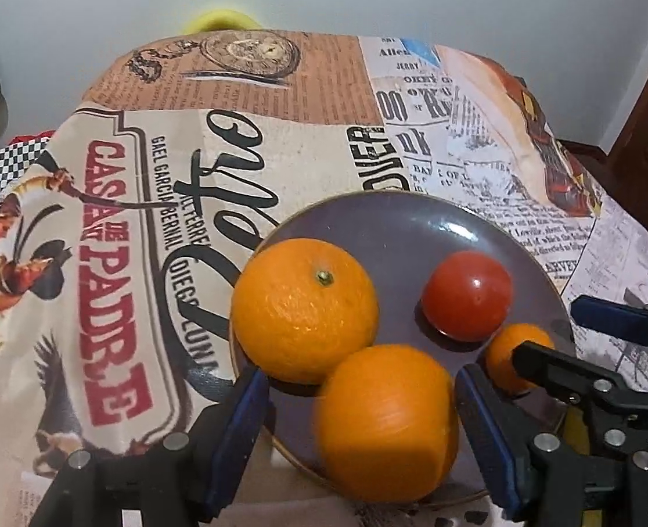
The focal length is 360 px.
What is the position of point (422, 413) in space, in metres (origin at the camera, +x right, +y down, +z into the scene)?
(0.030, 0.047, 0.102)

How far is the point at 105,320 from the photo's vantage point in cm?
17.9

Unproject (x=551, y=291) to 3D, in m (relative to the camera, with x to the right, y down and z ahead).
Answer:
(0.144, 0.017, 0.194)

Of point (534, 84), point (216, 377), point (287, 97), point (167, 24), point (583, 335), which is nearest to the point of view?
point (216, 377)

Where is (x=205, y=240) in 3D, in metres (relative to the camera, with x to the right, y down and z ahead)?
(-0.079, -0.016, 0.227)

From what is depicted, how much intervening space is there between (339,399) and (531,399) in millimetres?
117

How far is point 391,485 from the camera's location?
10.0 cm

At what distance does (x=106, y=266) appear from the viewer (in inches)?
8.08

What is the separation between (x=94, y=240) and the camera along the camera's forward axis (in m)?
0.212

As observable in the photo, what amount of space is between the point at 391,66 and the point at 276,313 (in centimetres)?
41.6

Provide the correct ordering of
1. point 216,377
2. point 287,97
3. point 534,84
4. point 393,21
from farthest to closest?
point 534,84 > point 393,21 > point 287,97 > point 216,377

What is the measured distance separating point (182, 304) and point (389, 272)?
0.406 ft

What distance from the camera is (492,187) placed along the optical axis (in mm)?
317

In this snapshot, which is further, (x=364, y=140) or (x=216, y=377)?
(x=364, y=140)

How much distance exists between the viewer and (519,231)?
261 mm

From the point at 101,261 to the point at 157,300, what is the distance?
5.8 cm

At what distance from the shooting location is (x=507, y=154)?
0.328 metres

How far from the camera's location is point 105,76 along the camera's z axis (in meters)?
0.318

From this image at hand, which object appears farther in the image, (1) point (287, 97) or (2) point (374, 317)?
(1) point (287, 97)

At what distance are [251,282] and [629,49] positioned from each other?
2.196m

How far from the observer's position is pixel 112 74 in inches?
12.50

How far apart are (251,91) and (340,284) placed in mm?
296
